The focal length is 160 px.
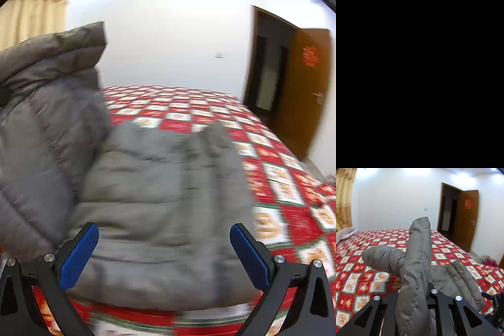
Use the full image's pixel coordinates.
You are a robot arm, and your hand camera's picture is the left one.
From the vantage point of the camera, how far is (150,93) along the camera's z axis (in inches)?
38.34

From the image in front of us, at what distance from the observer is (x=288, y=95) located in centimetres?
183.0

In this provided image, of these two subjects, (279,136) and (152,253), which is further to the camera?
(279,136)

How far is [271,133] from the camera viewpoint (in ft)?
1.879

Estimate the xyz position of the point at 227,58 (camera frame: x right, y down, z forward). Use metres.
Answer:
(0.832, -1.538, 1.706)

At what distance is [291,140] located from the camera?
1868 mm

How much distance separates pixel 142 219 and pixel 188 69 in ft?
7.355

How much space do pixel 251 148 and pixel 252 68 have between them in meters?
2.141

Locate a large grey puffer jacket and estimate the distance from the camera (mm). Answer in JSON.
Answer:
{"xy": [162, 202], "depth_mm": 217}

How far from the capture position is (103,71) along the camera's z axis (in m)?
1.955

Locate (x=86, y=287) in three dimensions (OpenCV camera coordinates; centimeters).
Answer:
(-8.7, 12.6, 11.6)

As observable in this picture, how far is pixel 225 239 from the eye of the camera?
6.73 inches

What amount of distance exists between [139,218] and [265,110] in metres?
4.472

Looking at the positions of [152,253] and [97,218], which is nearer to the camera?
[152,253]

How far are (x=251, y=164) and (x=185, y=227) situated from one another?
26.0cm

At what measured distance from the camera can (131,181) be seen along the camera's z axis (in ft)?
0.779

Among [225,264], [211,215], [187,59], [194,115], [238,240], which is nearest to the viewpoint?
[238,240]

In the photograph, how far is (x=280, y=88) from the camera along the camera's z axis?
9.323 feet
